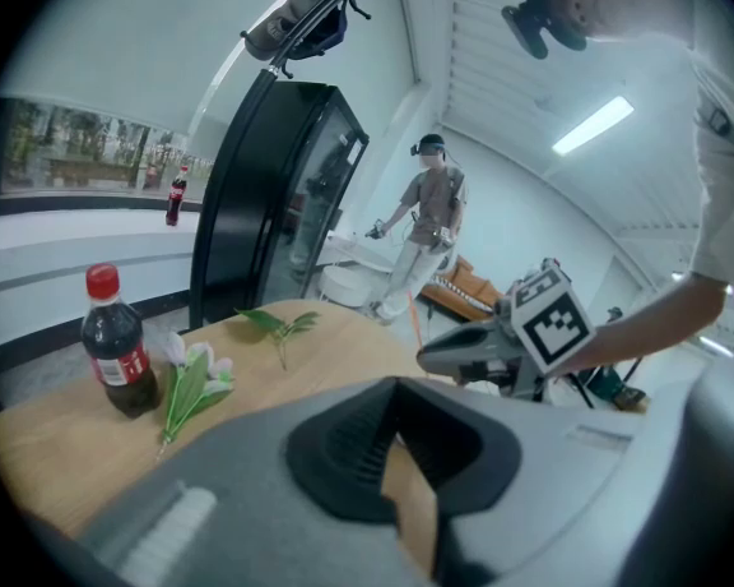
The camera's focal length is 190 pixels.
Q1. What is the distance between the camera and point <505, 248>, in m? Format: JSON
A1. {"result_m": 2.425}

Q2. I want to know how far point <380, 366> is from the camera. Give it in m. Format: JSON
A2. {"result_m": 0.387}

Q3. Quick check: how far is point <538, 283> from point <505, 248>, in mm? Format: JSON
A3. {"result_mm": 3051}

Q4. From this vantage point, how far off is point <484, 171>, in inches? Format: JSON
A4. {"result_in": 88.4}

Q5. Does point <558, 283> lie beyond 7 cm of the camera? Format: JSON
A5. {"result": true}

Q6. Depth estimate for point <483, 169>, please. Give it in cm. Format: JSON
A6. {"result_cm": 224.2}

